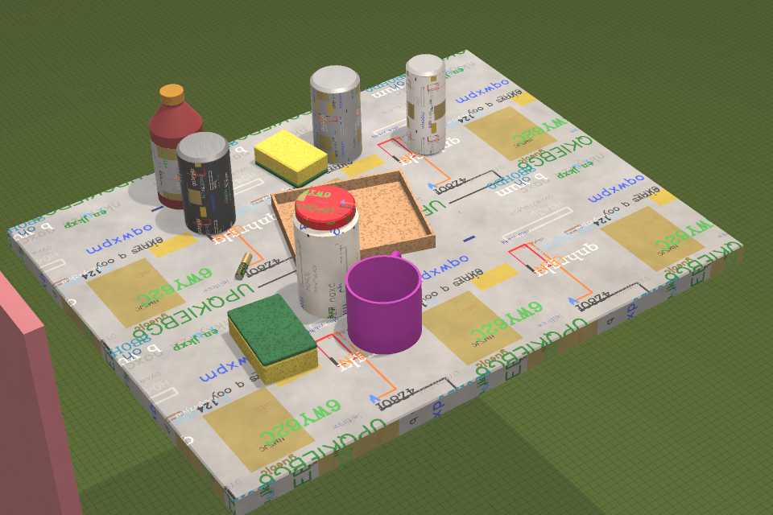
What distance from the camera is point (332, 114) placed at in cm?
215.3

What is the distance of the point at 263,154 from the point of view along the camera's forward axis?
2.185m

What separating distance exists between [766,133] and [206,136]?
1884 millimetres

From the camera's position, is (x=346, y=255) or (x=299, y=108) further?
(x=299, y=108)

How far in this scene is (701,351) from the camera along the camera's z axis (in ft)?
10.003

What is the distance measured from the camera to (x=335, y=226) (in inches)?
73.69

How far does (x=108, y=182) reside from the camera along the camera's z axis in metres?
3.508

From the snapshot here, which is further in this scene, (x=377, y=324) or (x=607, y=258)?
(x=607, y=258)

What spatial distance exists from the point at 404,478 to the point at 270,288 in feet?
2.925

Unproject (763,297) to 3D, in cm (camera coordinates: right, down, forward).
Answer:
(73.4, 7.8, 316.7)

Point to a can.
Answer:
(336, 113)

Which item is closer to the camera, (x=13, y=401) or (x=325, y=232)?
(x=13, y=401)

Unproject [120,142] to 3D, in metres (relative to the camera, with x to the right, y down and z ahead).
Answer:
(-0.593, -0.256, 3.624)

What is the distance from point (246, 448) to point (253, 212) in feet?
1.419

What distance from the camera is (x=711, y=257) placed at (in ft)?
6.680

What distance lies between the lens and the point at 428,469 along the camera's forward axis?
2826 mm

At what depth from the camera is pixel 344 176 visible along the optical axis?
2.187m

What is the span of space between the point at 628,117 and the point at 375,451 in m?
1.178
